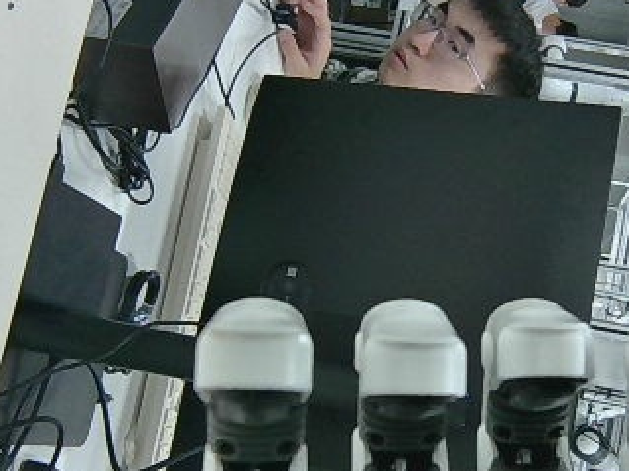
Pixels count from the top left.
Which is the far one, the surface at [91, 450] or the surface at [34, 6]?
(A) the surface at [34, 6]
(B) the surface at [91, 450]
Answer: B
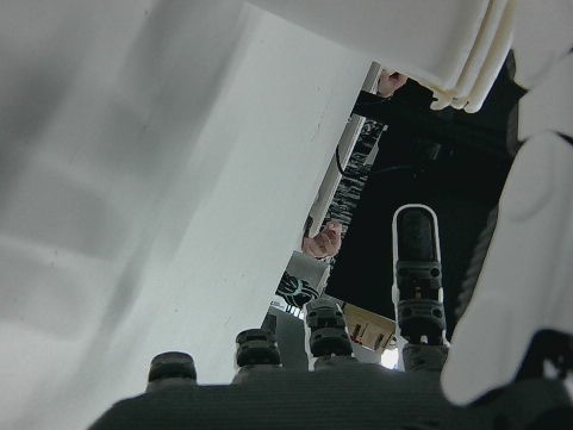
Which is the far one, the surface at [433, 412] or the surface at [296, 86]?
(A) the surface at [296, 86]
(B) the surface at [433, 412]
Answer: A
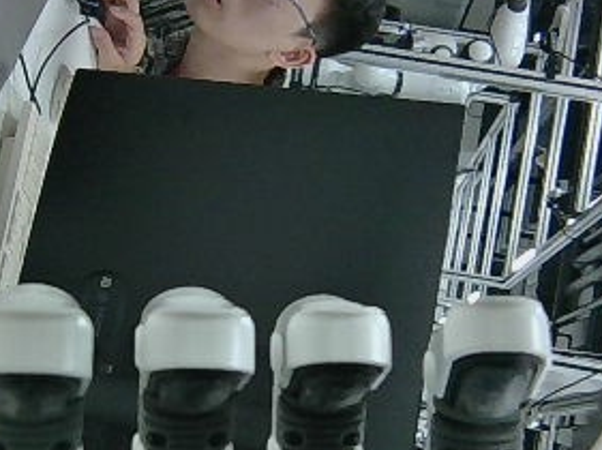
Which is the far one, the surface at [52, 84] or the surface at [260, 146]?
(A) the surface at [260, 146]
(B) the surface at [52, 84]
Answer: B
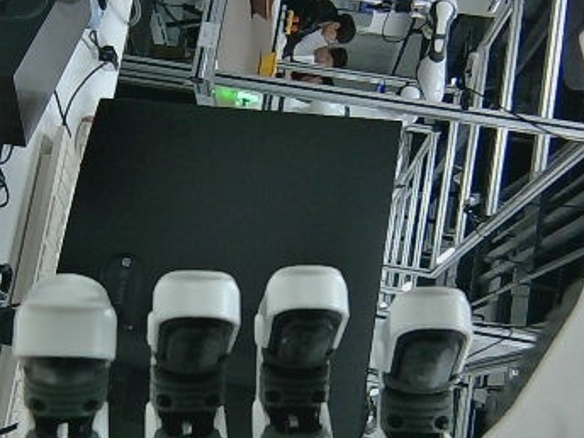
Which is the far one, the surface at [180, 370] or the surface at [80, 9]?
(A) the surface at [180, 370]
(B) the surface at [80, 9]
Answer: B
